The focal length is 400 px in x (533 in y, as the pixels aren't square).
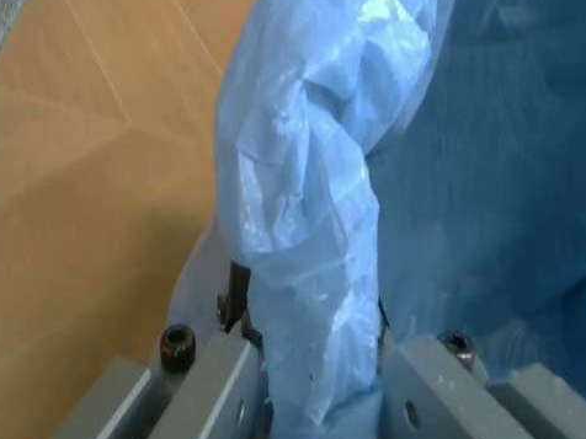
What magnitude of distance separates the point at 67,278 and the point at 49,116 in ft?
0.56

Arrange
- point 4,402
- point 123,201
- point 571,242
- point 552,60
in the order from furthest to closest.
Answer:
point 123,201
point 4,402
point 571,242
point 552,60

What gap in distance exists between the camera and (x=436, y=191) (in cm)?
22.9

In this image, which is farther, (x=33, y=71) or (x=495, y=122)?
(x=33, y=71)

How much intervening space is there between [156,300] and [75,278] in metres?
0.09

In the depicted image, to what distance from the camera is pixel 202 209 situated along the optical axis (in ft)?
1.62

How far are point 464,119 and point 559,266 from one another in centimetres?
7.9

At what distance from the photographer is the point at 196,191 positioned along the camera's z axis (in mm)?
502

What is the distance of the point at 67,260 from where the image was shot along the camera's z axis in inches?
17.13

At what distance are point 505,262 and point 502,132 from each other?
0.195 ft

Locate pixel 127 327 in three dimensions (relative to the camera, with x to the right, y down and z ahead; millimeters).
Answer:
(-183, 89, 424)

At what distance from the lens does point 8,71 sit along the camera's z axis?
0.49 m

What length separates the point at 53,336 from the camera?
1.327 feet

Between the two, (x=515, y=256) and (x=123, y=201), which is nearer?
(x=515, y=256)

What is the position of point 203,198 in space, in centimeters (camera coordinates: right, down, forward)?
(-11.4, -2.0, 49.9)

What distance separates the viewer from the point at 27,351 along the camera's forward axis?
0.39m

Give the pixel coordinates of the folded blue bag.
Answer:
[315,220]

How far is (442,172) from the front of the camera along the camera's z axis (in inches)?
8.81
